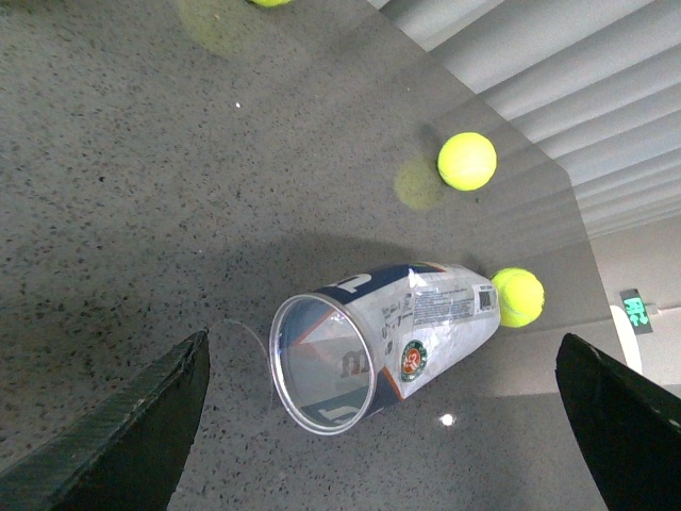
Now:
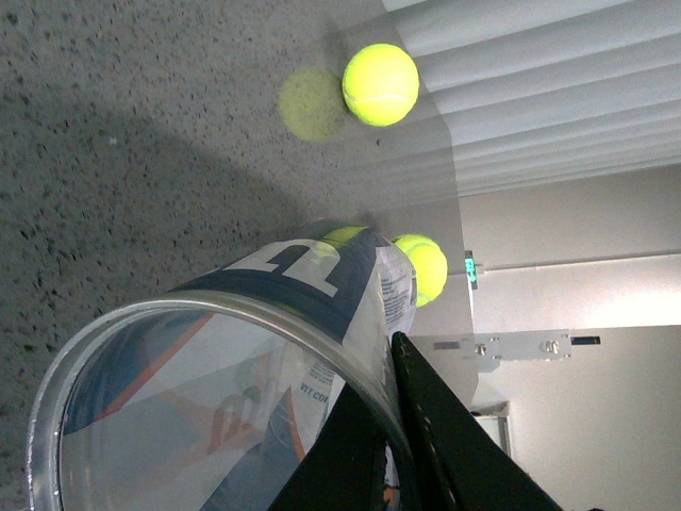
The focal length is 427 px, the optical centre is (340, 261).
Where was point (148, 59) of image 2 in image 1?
[319, 189]
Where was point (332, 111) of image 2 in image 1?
[432, 187]
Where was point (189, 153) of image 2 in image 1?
[342, 232]
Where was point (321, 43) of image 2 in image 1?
[418, 142]
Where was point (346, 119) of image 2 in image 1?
[444, 190]
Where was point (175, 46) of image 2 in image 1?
[330, 178]
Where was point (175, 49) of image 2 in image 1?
[330, 180]
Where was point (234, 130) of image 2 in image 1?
[365, 215]
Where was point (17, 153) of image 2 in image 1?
[278, 243]
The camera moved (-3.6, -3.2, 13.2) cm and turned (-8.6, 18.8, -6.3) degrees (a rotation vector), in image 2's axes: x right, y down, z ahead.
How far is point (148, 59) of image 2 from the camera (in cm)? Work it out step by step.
Match in image 1: (319, 189)
Lens distortion: small
Corrected for the turn = (319, 189) rotated by (8.6, -18.8, 6.3) degrees = (180, 102)
Shift in y = 102 - 59 = 43 px
Pixels from centre = 102 - 261 = -159 px
Depth = (focal length * move down - pixels from centre * move ahead) / shift = (427 * (-3.2) - (-159) * 13.2) / 43 = (-1366.4 - (-2098.8)) / 43 = 732.4 / 43 = 17.0 cm
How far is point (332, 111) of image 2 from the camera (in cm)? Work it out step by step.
Match in image 1: (432, 187)
Lens distortion: small
Corrected for the turn = (432, 187) rotated by (8.6, -18.8, 6.3) degrees = (302, 124)
Shift in x = 302 - 332 = -30 px
Pixels from centre = 302 - 340 = -38 px
Depth = (focal length * move right - pixels from centre * move ahead) / shift = (427 * (-3.6) - (-38) * 13.2) / (-30) = (-1537.2 - (-501.6)) / (-30) = -1035.6 / (-30) = 34.5 cm
